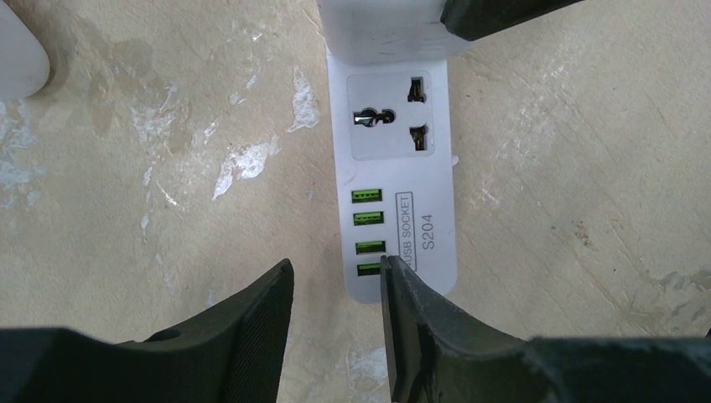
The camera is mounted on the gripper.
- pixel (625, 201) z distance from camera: 187 mm
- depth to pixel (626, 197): 186 mm
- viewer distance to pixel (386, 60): 136 mm
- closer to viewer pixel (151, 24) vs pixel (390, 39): pixel (390, 39)
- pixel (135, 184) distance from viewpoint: 174 mm
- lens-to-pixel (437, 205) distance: 150 mm
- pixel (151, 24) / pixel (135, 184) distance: 75 mm
